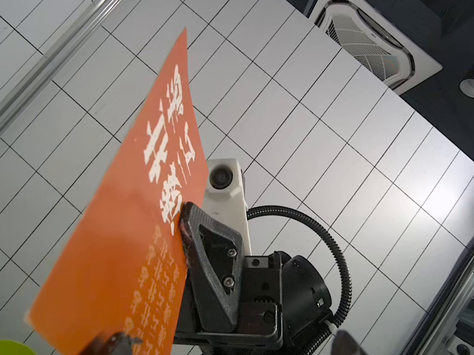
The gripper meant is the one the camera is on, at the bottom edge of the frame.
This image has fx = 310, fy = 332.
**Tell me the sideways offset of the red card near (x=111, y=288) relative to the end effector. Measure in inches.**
1.4 in to the left

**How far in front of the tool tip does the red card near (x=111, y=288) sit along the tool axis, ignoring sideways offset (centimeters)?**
Approximately 0.9 cm

